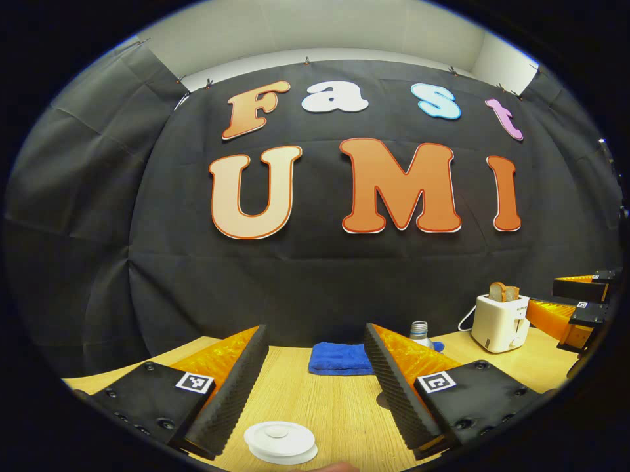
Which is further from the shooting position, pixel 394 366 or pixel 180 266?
pixel 180 266

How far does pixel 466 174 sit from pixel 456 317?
1.750 feet

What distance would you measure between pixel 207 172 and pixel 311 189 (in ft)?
1.224

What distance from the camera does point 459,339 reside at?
1.560 ft

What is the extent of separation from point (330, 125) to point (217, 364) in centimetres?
73.6

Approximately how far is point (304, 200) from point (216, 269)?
14.60 inches

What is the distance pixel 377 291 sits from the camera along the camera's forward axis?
0.565m

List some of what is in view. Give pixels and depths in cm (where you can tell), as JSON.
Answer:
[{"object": "wooden table", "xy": [338, 406]}, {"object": "water bottle", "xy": [419, 330]}, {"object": "white teacup", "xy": [280, 442]}, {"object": "blue cloth", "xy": [341, 358], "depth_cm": 45.4}, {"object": "white toaster", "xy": [501, 321]}]

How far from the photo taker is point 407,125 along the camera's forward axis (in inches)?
22.93

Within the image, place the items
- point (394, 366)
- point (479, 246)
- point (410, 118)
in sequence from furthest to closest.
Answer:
point (410, 118) → point (479, 246) → point (394, 366)

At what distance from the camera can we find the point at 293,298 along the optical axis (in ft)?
1.960

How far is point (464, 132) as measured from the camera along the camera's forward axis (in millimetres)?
548

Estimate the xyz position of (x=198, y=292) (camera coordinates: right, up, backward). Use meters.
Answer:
(-0.389, -0.213, -0.601)

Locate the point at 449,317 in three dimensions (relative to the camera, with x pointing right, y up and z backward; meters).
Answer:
(0.436, -0.294, -0.527)

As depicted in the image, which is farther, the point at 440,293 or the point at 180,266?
the point at 180,266

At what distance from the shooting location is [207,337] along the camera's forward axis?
60.5cm

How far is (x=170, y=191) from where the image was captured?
1.993ft

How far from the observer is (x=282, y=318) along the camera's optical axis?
1.966 feet
